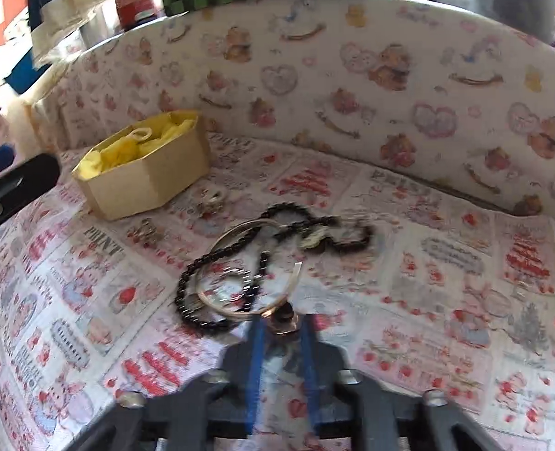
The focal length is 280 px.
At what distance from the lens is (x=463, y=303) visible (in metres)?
0.13

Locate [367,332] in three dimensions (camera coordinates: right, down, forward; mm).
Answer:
(44, 51, 126)

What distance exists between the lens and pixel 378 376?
0.356 ft

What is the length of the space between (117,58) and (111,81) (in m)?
0.05

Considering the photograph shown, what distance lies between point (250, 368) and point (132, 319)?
0.309 ft

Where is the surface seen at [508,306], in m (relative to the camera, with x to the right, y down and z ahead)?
(0.139, 0.045, 0.122)

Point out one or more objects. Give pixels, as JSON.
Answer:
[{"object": "bead necklace", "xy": [181, 294]}, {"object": "bangle", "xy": [245, 275]}]

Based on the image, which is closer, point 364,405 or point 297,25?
point 364,405

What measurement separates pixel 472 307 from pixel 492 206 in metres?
0.12

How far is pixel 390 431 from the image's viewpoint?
50mm

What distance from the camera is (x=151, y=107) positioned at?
32.5cm

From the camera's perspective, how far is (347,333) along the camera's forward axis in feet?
0.41

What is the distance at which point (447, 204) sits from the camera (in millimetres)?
191

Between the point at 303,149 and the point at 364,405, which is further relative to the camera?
the point at 303,149

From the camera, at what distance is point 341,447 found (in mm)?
86

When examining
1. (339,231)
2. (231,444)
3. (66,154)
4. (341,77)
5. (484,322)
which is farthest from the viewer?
(66,154)

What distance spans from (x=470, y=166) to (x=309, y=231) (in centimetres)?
14.7

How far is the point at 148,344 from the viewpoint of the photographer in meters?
0.13
